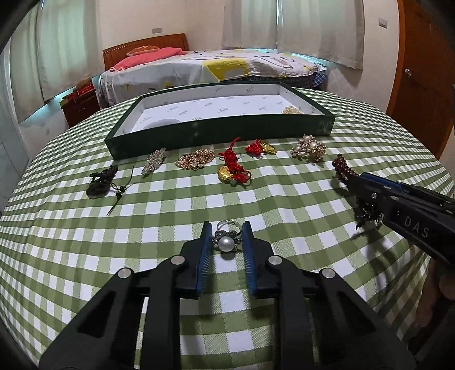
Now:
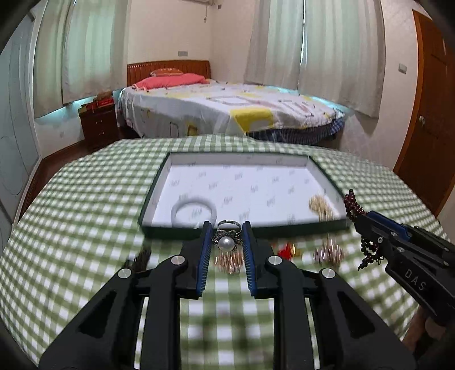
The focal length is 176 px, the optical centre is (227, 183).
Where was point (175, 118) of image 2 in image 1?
[152, 83]
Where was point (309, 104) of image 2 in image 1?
[288, 59]
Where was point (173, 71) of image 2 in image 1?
[149, 48]
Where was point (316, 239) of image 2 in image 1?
[291, 140]
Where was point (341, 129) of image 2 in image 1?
[325, 82]
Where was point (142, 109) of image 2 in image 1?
[121, 86]
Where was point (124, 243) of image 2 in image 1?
[95, 169]
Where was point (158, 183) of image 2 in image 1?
[129, 118]
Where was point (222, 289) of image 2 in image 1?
[183, 185]
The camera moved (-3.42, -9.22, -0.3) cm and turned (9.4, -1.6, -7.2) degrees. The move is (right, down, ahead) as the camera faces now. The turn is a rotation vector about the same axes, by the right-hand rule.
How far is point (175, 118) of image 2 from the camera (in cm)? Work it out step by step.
Match in image 1: (152, 83)
Lens distortion: too large to triangulate
Depth by eye ≈ 79.7 cm
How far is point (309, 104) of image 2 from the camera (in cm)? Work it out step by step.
Match in image 1: (288, 59)
Lens distortion: too large to triangulate
Depth by eye ≈ 117.2 cm
